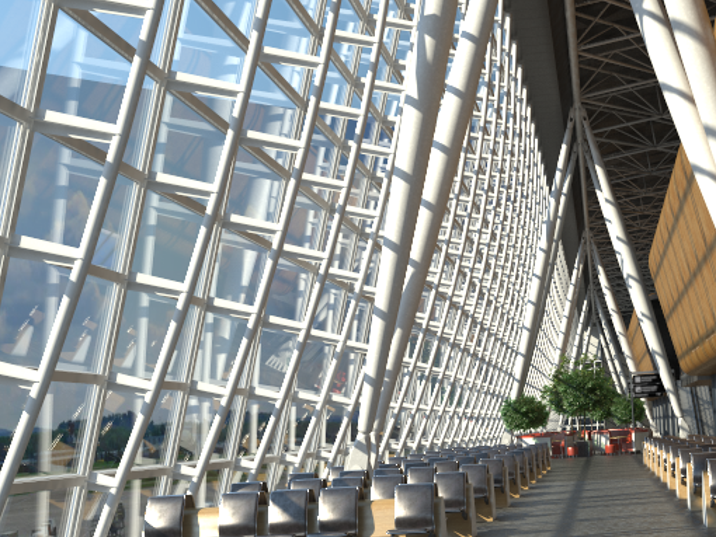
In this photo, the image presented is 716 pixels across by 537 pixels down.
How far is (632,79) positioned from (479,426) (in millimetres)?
17447

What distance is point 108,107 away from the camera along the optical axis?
13.0 metres

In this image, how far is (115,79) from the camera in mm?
13017

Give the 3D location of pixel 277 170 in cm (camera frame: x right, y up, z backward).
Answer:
(-116, 141, -1857)

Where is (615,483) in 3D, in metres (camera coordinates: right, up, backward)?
(5.89, -4.90, -27.68)

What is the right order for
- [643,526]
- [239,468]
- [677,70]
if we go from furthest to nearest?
[677,70] → [239,468] → [643,526]

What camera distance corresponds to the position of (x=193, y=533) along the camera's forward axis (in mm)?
13272

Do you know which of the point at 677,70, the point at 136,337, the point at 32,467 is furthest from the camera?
the point at 677,70

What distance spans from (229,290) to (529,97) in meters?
32.5

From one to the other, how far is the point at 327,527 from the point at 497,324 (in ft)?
108

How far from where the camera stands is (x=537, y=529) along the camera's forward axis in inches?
648

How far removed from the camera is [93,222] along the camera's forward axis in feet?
36.3

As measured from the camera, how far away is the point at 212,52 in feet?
50.9

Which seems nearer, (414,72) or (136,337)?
(136,337)

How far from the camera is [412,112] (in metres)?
20.0

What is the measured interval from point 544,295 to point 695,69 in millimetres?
36478

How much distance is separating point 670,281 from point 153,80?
98.5 feet

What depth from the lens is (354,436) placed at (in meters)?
28.0

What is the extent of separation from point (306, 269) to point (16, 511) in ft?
32.0

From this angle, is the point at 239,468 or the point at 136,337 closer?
the point at 136,337

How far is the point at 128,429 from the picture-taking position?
583 inches

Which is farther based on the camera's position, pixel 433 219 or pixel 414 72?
pixel 433 219

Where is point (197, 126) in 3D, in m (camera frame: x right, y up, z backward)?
(-1.90, 1.67, -15.40)
